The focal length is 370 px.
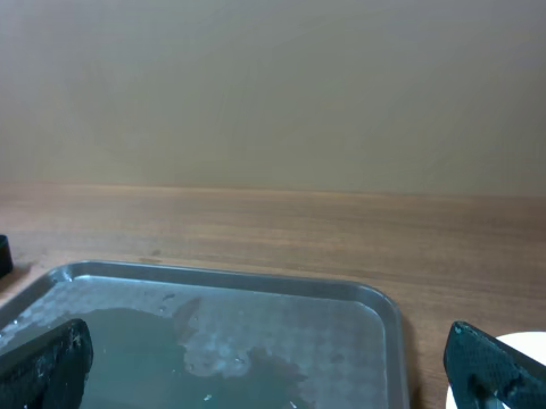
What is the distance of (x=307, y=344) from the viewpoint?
32.7cm

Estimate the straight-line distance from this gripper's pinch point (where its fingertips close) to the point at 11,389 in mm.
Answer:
54

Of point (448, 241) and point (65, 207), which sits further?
point (65, 207)

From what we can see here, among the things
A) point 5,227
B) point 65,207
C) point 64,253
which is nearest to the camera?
point 64,253

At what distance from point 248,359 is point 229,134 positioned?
1.322 feet

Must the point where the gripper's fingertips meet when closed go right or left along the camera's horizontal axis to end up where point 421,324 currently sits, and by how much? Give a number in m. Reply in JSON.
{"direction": "right", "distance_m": 0.139}

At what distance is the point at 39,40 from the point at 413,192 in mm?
689

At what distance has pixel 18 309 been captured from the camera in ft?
1.29

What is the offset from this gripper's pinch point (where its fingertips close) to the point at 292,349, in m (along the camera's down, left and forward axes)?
(0.092, -0.019, 0.228)

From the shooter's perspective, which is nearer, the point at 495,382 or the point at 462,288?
the point at 495,382

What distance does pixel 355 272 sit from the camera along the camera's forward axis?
421 mm

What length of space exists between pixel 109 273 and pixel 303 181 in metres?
0.34

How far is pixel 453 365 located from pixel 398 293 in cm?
30.8

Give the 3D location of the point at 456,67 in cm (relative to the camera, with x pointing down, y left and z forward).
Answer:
(-18.7, -25.0, 50.1)

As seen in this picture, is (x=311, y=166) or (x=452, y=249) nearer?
(x=452, y=249)

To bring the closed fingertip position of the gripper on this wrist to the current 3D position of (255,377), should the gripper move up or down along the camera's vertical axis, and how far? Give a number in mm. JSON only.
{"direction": "down", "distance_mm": 107}

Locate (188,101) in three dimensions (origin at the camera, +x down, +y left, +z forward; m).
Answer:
(-0.173, 0.142, 0.617)

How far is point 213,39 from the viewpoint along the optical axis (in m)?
0.56

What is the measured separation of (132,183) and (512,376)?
73.3 cm

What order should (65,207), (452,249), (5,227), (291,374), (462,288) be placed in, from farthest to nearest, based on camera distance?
(65,207) → (5,227) → (452,249) → (462,288) → (291,374)

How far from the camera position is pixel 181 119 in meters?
0.64

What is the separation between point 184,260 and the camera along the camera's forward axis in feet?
1.54

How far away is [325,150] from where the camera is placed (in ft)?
1.96

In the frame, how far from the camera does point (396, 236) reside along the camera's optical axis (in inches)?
18.98

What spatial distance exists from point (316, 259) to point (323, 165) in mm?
210

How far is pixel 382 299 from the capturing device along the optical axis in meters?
0.36

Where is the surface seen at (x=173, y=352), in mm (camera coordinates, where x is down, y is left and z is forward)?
(133, 89, 330)
